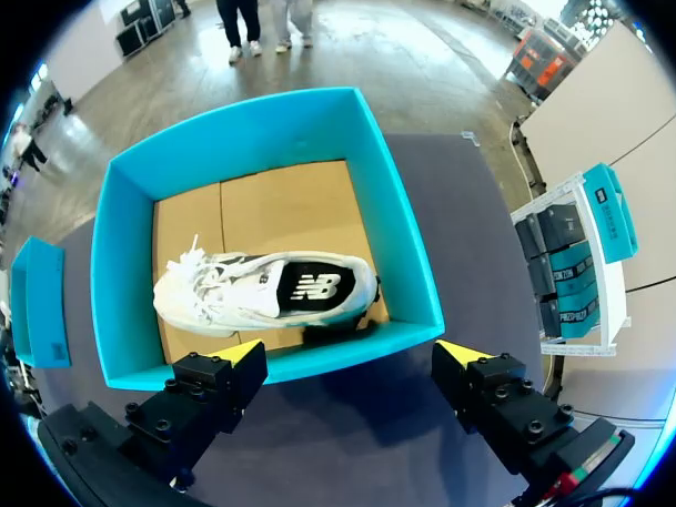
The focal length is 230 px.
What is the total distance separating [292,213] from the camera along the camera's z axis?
33.8 centimetres

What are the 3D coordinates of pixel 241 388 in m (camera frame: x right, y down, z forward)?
(-0.041, 0.055, 0.079)

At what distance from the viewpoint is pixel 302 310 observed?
217 millimetres

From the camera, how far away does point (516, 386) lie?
0.053 m

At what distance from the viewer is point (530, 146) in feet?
4.571

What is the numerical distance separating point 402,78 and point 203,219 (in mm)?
2109

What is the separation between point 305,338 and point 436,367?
9.04 inches

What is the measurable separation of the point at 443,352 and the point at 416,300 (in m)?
0.128

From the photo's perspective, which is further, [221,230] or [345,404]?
[221,230]

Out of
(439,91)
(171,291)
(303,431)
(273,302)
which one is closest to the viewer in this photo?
(273,302)

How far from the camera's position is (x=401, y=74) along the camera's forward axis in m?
1.604

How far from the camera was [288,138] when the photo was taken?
29.8 centimetres

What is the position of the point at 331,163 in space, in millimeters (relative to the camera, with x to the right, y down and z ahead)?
(-12, -147, 363)

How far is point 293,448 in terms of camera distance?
0.253 meters

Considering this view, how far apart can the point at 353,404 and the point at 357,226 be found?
26.0 centimetres

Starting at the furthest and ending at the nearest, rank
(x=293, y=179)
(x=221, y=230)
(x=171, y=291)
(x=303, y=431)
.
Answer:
(x=293, y=179) → (x=221, y=230) → (x=303, y=431) → (x=171, y=291)

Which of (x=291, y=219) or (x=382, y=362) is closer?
(x=382, y=362)

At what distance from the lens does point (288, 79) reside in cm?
146.0

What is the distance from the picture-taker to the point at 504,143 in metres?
1.519

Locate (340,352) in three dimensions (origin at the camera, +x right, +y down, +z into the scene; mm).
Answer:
(1, 85, 190)

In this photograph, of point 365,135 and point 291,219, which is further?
point 291,219

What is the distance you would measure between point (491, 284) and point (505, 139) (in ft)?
6.749

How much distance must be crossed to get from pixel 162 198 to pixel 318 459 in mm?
498
